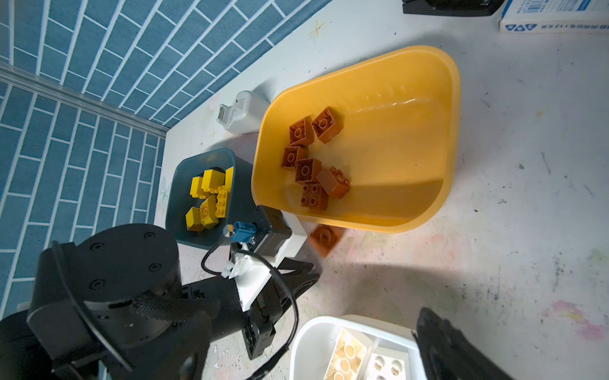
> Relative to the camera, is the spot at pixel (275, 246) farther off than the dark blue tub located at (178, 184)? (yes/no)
No
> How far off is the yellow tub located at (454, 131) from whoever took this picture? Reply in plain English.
6.5 inches.
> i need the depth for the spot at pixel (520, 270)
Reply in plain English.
7.0 inches.
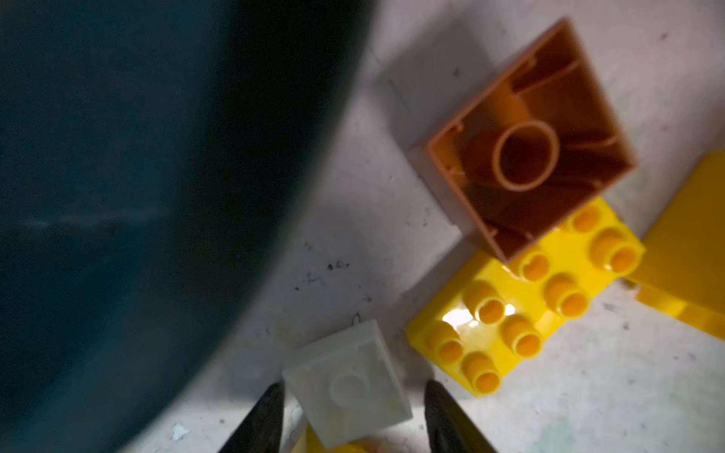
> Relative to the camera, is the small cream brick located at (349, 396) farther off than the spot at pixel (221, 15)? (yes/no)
Yes
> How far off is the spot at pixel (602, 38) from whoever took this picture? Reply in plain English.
2.6 inches.
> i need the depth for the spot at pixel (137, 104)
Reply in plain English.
2.7 inches.
